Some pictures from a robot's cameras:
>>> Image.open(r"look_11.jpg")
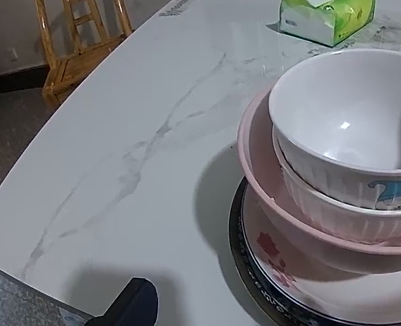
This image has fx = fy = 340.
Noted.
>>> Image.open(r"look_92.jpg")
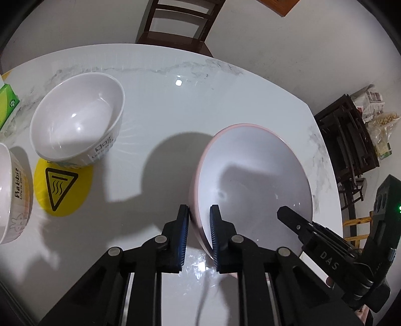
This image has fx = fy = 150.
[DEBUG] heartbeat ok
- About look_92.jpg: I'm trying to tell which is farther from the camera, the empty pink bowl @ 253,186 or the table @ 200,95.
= table
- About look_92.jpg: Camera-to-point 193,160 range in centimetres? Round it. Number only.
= 20
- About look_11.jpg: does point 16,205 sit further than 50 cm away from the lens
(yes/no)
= No.
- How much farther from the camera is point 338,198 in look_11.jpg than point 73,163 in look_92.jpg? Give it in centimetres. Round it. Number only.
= 4
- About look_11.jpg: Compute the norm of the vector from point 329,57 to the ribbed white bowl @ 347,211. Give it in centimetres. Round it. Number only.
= 11
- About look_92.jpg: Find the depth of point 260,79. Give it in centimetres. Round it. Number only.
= 37
